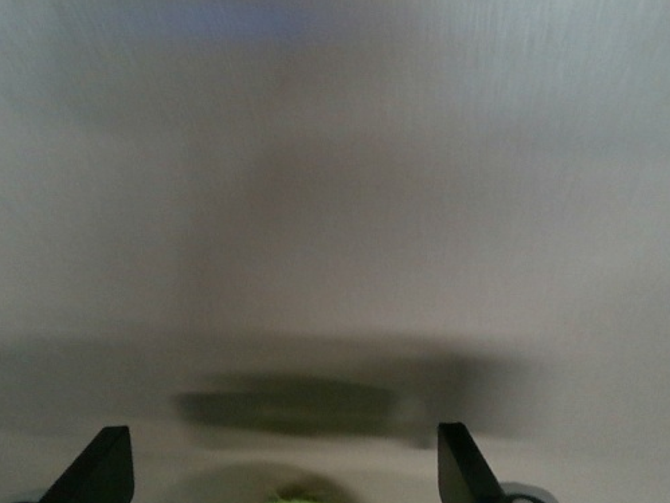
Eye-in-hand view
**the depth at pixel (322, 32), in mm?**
Estimated at 111 mm.

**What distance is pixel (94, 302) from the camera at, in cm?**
The depth is 13.8 cm.

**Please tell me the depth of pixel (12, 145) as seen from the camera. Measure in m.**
Roughly 0.122 m.

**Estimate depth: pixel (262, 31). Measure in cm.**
Estimated at 11.2 cm.

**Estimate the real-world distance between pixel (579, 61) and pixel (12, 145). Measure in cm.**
Around 13.2 cm, point to point.

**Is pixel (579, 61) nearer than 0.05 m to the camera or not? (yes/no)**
no

